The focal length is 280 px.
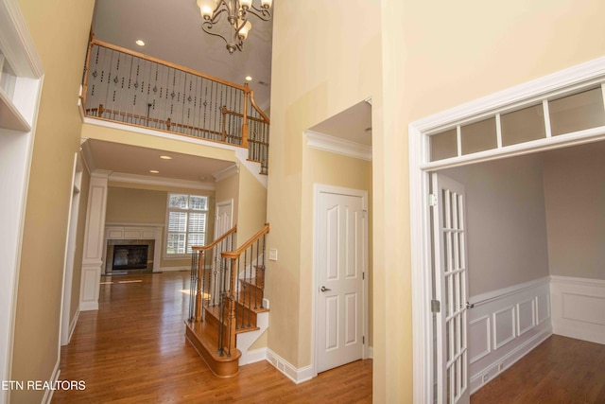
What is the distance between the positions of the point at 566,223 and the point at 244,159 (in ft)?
18.3

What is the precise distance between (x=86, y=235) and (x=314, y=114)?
17.2 ft

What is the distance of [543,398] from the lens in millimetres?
2805

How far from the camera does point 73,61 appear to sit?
2.43 m

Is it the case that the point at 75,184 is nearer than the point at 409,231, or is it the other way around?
the point at 409,231

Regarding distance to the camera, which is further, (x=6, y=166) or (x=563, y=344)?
(x=563, y=344)

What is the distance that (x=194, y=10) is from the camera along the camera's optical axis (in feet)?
16.0

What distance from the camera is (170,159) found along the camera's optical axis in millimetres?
4770

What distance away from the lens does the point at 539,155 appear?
4801 mm

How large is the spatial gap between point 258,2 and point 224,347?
547cm

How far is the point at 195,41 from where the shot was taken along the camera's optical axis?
5.64 meters

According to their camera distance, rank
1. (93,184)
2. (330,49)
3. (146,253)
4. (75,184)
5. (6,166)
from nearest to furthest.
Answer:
(6,166) → (330,49) → (75,184) → (93,184) → (146,253)

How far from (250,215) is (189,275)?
6.33 metres

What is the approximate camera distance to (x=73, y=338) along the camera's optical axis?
4.01 metres

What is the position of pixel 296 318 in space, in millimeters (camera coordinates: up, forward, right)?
(-1300, 3125, -69)

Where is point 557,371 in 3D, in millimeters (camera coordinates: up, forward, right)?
(-2031, 3355, 3058)

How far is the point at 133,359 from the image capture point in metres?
3.42

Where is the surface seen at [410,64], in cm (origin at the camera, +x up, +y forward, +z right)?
(108, 220, 85)

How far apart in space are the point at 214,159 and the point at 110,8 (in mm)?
3275

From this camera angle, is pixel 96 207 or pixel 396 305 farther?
pixel 96 207

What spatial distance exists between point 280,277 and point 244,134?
260 cm

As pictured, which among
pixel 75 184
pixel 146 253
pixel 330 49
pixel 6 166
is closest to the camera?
pixel 6 166

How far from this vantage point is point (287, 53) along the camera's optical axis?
361cm
